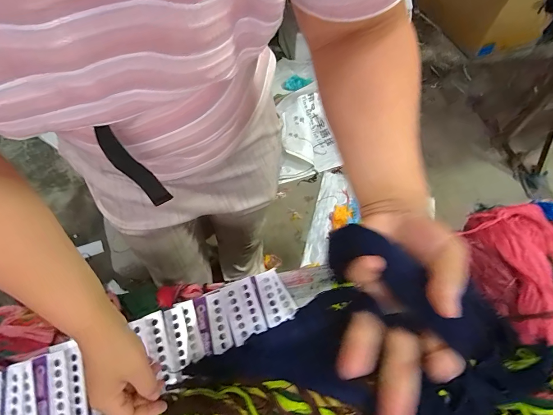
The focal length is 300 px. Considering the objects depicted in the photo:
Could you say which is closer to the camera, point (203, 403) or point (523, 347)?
point (203, 403)

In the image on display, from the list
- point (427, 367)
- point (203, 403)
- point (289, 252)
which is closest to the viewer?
point (427, 367)

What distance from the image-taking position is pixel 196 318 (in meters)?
0.491

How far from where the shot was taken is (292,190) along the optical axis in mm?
1338

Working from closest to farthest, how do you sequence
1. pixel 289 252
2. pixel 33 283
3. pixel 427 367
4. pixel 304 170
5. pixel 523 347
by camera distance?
1. pixel 427 367
2. pixel 33 283
3. pixel 523 347
4. pixel 289 252
5. pixel 304 170

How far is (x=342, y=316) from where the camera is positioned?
0.528 m

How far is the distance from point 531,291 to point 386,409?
0.455 metres

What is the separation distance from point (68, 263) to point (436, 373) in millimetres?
355

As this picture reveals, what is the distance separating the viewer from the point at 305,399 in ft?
1.398

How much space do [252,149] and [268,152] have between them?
0.148 feet

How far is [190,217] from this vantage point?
1.879 feet

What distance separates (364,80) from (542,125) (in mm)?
1502

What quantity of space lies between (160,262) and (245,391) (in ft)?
1.091

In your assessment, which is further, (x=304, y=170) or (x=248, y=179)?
(x=304, y=170)

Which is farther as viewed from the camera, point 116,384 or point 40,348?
point 40,348

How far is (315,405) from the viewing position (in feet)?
1.382

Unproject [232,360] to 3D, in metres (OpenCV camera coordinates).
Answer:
(-0.068, 0.234, 0.467)

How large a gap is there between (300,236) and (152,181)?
960mm

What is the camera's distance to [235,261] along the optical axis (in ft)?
3.350

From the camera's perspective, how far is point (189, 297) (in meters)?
0.520

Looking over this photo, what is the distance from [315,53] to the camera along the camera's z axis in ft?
1.076

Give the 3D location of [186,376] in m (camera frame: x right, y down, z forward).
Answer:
(-0.134, 0.250, 0.451)

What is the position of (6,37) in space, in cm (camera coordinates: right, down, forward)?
(-15.2, -9.6, 17.1)
